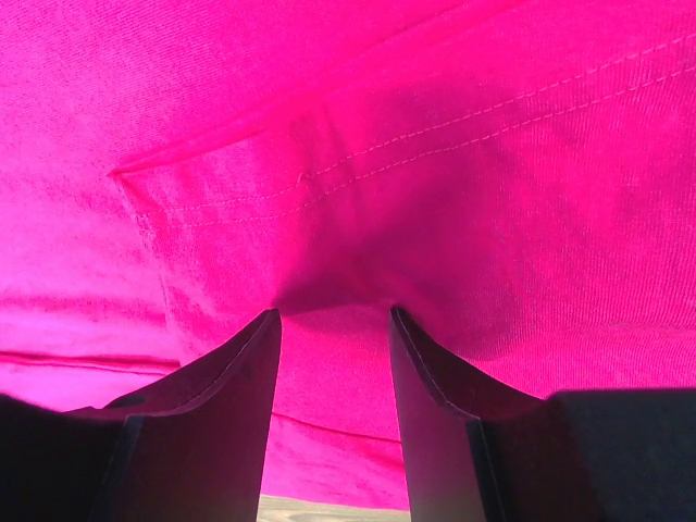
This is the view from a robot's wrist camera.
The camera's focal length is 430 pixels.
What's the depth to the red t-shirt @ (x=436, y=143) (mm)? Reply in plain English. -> The red t-shirt @ (x=436, y=143) is at a depth of 108mm.
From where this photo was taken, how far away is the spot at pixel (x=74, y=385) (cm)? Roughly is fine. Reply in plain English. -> Looking through the camera, the spot at pixel (x=74, y=385) is about 23cm away.
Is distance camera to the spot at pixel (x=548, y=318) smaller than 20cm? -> Yes
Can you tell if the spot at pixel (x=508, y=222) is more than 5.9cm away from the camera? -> Yes
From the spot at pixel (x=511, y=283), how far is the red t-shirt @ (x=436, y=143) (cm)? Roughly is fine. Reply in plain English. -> The segment joining the spot at pixel (x=511, y=283) and the red t-shirt @ (x=436, y=143) has a length of 5cm.
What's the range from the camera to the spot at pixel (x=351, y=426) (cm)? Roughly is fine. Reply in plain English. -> From where the picture was taken, the spot at pixel (x=351, y=426) is about 19cm away.
